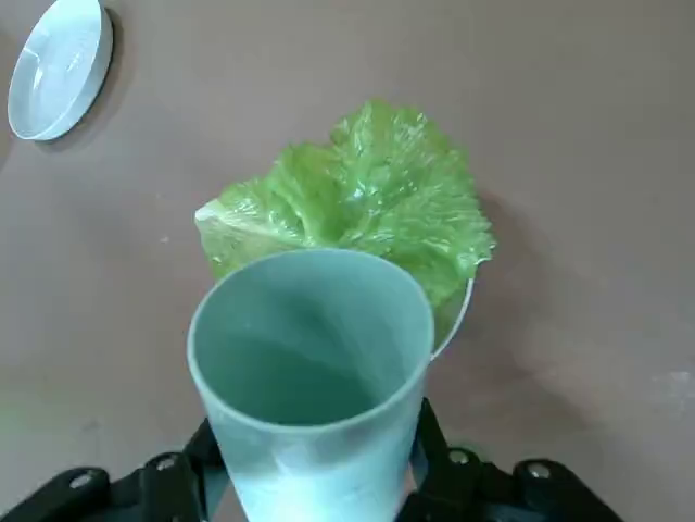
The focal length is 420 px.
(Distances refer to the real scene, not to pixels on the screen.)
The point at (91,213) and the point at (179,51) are 18.0 centimetres apart.
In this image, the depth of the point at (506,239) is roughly 22.9 centimetres.
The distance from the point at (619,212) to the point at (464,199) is 8.6 centimetres.
